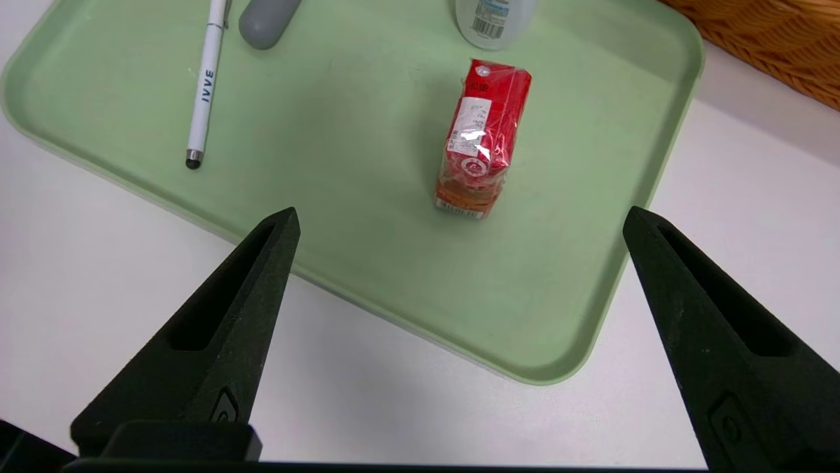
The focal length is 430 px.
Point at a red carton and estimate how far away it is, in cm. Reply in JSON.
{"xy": [491, 104], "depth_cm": 17.9}
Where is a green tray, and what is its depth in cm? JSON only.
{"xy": [333, 104], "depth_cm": 27.1}
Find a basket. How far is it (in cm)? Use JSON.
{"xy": [779, 33], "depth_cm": 25.5}
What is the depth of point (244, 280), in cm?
8.9
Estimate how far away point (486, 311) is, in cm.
25.8
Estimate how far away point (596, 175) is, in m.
0.276
